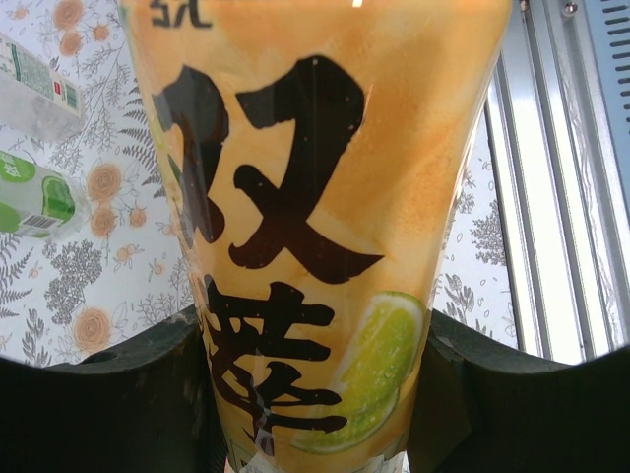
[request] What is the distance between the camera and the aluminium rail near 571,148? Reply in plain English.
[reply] The camera is 31.3 cm from the aluminium rail near 571,148.
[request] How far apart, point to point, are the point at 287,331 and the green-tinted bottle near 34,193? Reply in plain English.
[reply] About 34.9 cm.
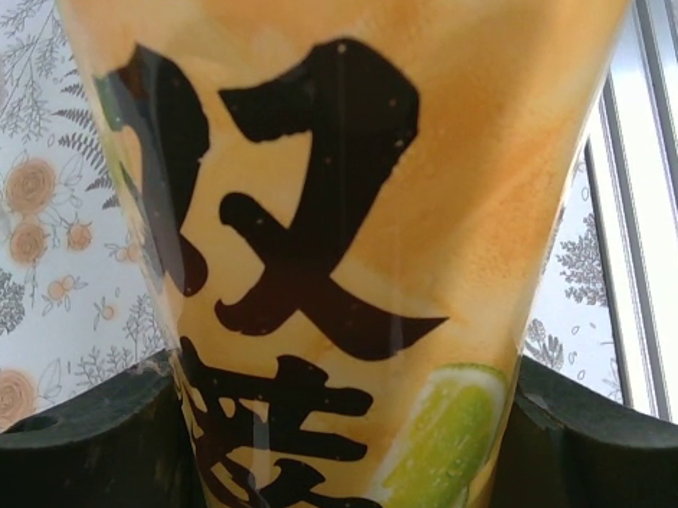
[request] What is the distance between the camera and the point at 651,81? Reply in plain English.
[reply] The camera is 33.8 cm from the point at 651,81.
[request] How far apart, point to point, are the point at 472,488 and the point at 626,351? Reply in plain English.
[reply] About 26.1 cm.
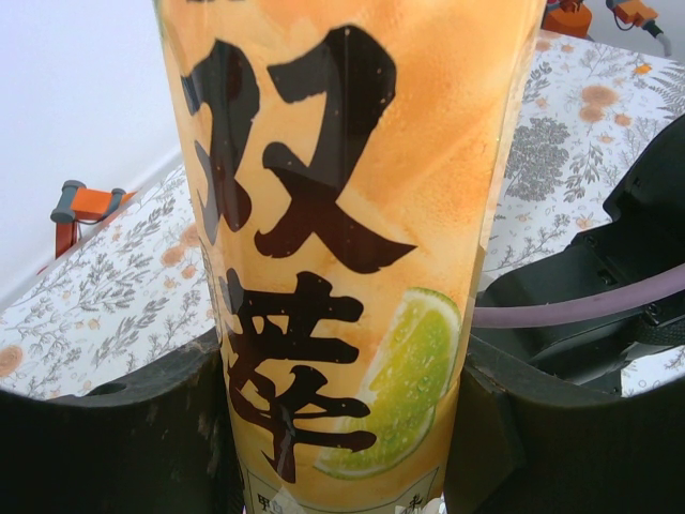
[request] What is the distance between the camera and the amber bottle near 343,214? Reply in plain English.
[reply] The camera is 6.7 cm from the amber bottle near 343,214.
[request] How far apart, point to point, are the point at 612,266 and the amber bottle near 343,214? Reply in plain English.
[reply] About 16.6 cm.
